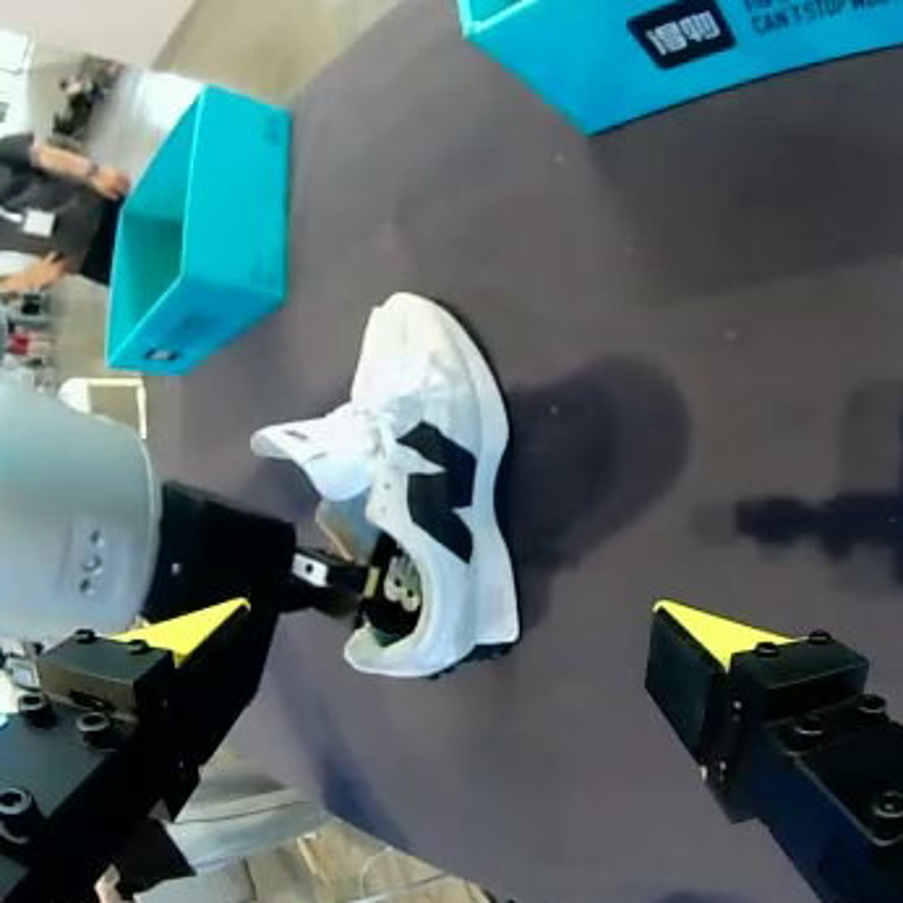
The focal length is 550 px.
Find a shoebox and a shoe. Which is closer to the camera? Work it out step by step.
Shoebox: pixel (199, 233), depth ~ 54.6 cm
Shoe: pixel (421, 434), depth ~ 38.0 cm
Depths: 38.0 < 54.6
Closer: shoe
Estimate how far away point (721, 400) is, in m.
0.303
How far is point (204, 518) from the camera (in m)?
0.210
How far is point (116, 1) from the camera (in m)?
3.849
